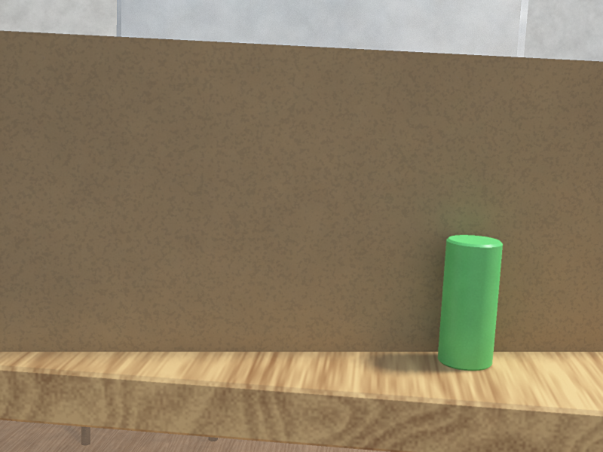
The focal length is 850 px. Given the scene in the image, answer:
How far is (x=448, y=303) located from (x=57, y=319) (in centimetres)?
21.3

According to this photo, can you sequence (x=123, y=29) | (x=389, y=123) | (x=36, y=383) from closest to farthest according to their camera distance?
1. (x=36, y=383)
2. (x=389, y=123)
3. (x=123, y=29)

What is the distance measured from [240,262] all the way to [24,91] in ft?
0.474

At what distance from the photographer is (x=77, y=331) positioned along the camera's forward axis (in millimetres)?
463

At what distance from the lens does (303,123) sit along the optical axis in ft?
1.510

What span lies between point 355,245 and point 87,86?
168 millimetres

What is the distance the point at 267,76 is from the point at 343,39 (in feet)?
1.685

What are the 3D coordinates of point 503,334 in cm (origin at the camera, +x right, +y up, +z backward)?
(11.8, -6.3, -49.7)

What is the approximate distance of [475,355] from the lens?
460 millimetres

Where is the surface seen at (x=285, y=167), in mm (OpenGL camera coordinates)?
(-9, 32, -463)

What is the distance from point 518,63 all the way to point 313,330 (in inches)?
7.39

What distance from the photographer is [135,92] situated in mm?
445

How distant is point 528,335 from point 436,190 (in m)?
0.105

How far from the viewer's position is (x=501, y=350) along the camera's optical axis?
1.637 ft

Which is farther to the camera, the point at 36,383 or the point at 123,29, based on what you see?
the point at 123,29

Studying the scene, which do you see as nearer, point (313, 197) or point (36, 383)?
point (36, 383)

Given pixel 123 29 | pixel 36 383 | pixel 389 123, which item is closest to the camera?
pixel 36 383

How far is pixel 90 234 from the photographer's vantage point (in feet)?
1.492

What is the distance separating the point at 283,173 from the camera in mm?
463

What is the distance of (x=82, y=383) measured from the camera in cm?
43.4

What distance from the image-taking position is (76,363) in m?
0.446

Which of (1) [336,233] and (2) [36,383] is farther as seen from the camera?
(1) [336,233]

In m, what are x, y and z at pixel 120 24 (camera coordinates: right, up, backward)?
(-0.214, 0.238, -1.003)
